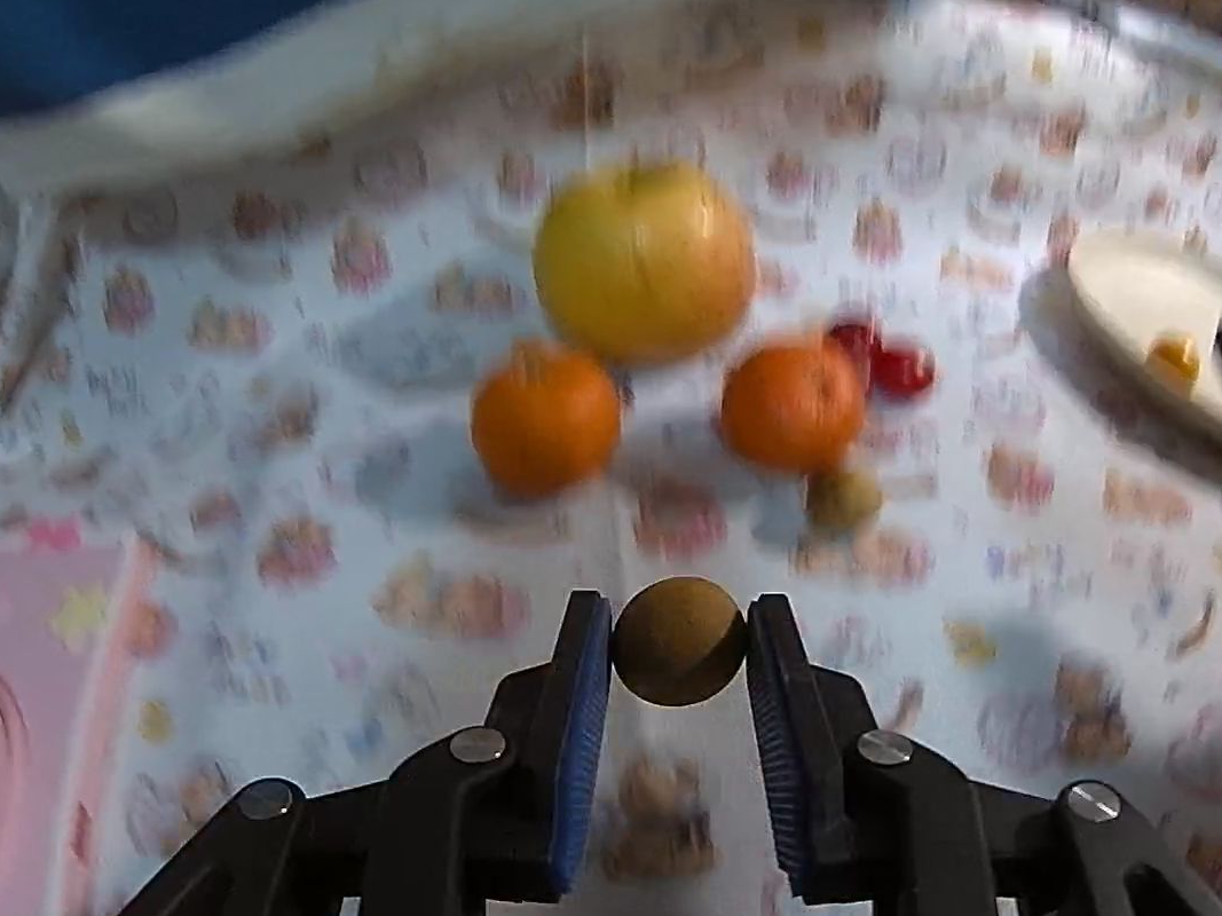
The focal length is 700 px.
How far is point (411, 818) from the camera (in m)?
0.063
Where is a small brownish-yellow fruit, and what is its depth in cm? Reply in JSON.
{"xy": [682, 639], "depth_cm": 11.3}
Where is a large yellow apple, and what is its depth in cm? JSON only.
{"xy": [645, 263], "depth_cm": 24.4}
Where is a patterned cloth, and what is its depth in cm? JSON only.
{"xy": [1073, 618], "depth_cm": 20.0}
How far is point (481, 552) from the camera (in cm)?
21.9
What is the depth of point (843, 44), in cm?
28.2
